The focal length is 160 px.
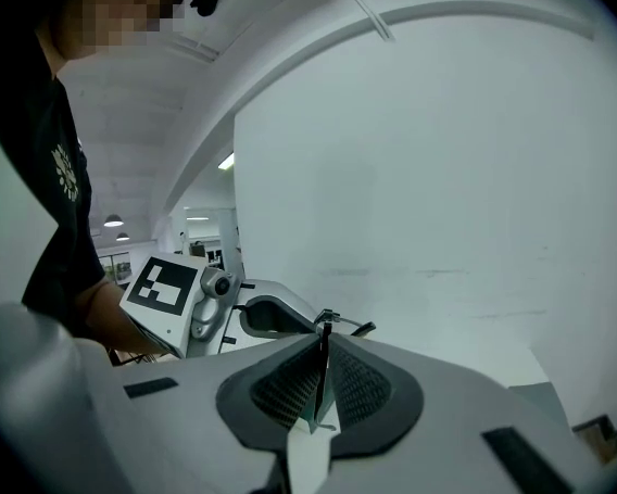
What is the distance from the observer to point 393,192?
0.479 metres

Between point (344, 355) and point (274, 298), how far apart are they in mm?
114

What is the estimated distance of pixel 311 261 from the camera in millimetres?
706

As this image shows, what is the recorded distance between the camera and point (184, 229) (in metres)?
3.878

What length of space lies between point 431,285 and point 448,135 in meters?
0.485

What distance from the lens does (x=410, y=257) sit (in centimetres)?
46.8

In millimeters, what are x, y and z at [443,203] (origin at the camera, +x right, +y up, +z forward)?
(402, 136, 390)

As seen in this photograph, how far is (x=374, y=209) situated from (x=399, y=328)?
1.448 ft

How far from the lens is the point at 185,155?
1619 millimetres

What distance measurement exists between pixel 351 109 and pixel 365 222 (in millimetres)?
458

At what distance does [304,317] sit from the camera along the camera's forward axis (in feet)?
0.545

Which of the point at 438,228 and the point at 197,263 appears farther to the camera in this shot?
the point at 438,228

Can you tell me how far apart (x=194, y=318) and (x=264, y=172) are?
0.851 meters

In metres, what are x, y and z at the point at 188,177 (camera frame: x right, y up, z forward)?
(-1.626, 0.936, 1.890)

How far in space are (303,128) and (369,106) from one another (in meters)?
0.306

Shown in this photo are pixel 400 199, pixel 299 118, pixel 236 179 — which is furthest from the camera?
pixel 236 179

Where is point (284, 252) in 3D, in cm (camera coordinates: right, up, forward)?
(-12.0, -2.6, 79.9)

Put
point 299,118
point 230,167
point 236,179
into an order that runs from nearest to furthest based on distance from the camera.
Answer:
1. point 299,118
2. point 236,179
3. point 230,167

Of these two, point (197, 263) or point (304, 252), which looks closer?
point (197, 263)

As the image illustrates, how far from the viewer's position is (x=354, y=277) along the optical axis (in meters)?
0.593

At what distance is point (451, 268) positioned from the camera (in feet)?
1.281

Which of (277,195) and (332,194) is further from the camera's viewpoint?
(277,195)

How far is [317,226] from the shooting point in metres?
0.667
